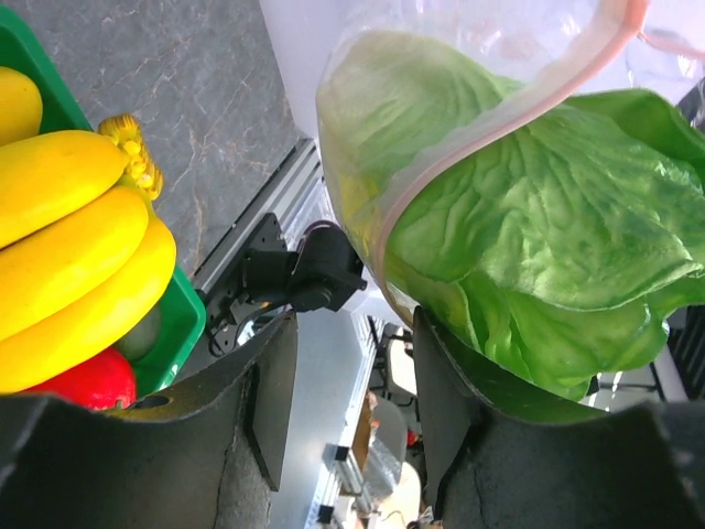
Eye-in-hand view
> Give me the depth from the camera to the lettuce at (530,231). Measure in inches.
5.0 inches
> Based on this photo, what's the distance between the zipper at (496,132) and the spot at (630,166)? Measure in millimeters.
48 millimeters
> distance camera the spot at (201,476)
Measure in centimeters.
6.0 centimeters
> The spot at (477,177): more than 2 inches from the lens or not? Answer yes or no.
yes
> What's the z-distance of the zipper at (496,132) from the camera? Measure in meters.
0.126 meters
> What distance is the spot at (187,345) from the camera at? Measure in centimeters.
34.5 centimeters
